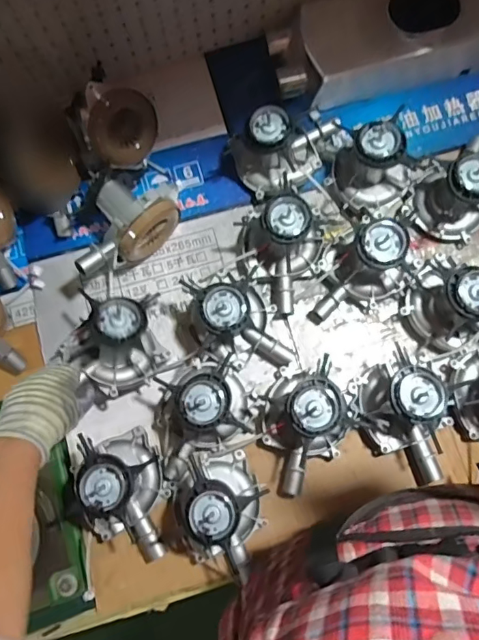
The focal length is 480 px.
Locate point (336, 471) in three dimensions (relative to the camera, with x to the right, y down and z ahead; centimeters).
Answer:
(12.6, 19.7, 62.0)

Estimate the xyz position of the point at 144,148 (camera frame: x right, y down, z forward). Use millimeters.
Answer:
(-130, -234, 652)

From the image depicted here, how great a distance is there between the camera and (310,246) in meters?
0.661

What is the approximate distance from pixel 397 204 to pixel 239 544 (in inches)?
19.69

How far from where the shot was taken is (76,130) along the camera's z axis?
2.092 ft

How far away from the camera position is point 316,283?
2.203 ft

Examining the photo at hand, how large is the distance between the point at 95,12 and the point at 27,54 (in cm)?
11.5

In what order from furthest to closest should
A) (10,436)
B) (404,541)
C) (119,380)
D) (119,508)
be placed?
(119,380)
(119,508)
(10,436)
(404,541)

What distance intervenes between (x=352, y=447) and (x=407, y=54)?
56.5 cm

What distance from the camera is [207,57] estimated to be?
2.454ft

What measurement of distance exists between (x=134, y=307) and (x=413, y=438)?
0.384 m

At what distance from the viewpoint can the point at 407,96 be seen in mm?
730

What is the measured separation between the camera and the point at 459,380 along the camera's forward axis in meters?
0.615

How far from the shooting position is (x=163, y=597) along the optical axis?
0.605m

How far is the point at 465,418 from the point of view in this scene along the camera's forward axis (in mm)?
605

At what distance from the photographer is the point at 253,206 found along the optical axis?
0.692 meters

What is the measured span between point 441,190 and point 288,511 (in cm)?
47.5

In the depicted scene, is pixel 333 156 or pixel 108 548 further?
pixel 333 156

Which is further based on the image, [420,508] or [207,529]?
[207,529]

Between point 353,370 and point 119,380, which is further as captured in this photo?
point 353,370

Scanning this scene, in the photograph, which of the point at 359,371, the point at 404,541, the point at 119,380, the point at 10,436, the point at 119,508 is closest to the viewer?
the point at 404,541

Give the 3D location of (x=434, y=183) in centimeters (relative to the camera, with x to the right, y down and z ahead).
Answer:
(26.9, -18.8, 66.0)

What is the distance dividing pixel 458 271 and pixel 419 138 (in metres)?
0.256
